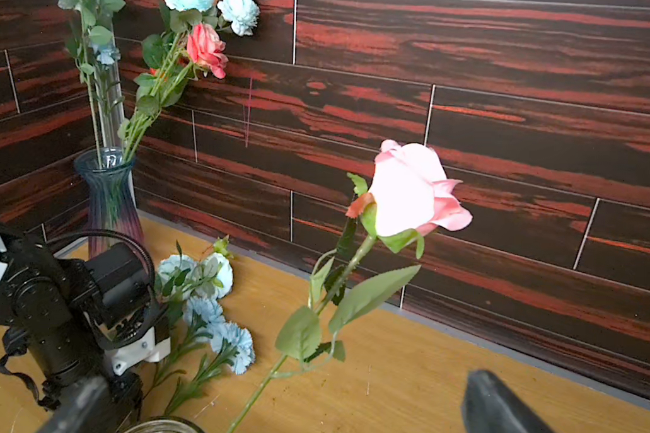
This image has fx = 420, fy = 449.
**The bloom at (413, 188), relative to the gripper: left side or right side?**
right

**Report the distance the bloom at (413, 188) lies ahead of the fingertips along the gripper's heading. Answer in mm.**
around 155 millimeters

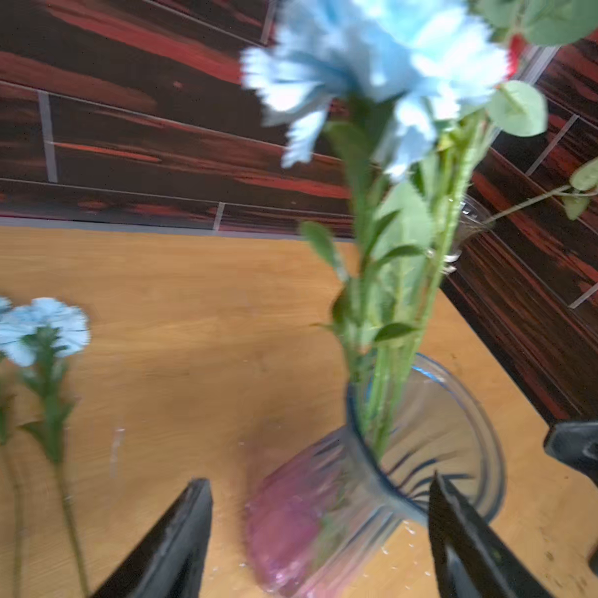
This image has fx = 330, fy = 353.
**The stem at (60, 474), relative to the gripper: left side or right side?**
left

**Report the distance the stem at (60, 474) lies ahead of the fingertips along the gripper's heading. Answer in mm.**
around 127 millimeters

